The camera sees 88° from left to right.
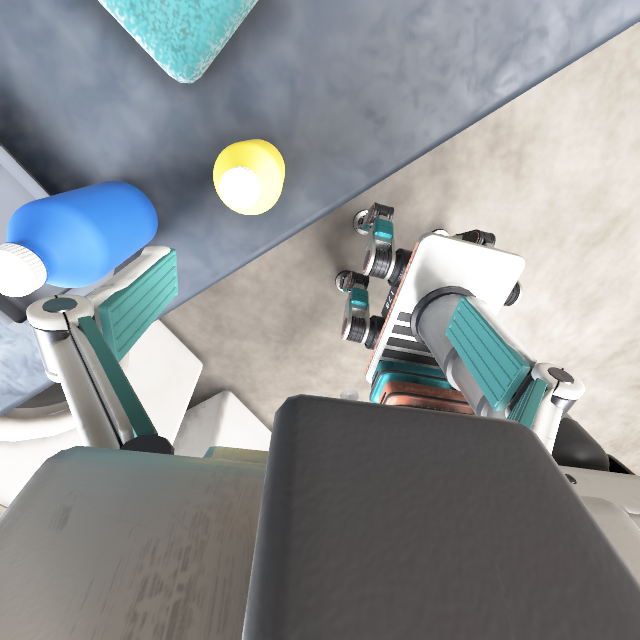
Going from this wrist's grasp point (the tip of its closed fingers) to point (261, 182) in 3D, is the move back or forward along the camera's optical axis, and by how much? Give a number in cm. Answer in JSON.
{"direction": "forward", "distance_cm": 13.9}

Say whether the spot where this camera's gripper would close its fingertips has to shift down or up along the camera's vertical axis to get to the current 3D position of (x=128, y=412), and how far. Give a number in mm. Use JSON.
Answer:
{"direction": "down", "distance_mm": 35}

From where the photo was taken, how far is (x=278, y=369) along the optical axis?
1.671 metres

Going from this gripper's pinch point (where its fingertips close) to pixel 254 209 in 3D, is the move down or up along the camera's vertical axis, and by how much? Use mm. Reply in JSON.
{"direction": "up", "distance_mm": 99}

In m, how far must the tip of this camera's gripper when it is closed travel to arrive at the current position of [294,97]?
0.350

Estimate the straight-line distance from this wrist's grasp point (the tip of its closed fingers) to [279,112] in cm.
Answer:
34.6

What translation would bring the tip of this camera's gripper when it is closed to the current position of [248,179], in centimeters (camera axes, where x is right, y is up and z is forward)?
(-6.2, 10.6, 11.0)

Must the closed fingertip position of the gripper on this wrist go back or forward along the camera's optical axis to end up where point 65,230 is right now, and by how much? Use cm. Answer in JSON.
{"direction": "forward", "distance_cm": 13.2}

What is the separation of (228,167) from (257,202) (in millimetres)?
40

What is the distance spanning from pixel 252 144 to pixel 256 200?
0.070 meters

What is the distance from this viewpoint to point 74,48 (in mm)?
369

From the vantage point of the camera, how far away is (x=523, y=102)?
116.3 cm

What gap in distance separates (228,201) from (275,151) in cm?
13.6

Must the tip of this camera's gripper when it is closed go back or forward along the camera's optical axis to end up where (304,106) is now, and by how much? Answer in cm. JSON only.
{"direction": "forward", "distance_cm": 23.8}

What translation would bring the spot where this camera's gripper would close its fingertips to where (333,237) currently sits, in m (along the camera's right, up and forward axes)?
(0.055, 0.325, 1.183)

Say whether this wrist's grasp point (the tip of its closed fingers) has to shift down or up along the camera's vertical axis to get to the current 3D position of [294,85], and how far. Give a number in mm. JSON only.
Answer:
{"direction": "up", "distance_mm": 269}

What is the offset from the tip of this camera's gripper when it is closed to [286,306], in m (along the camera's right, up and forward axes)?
(-0.152, 0.047, 1.326)

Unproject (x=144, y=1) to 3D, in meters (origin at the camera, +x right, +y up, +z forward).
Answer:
(-0.169, 0.306, 0.318)

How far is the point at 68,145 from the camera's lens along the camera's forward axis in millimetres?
414

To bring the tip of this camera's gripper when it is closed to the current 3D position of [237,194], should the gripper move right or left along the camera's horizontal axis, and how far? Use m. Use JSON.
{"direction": "left", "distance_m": 0.072}
